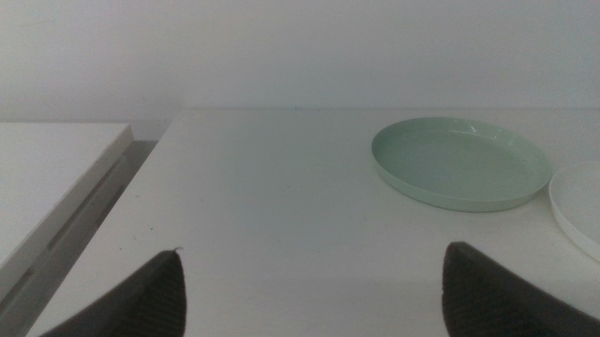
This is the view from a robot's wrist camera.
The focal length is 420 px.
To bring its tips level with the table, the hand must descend 6 inches.
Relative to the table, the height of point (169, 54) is 3 inches.
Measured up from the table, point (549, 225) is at 0 inches.
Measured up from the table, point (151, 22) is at 5 inches.
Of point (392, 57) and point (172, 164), point (172, 164) is lower.
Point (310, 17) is 5 inches above the table.
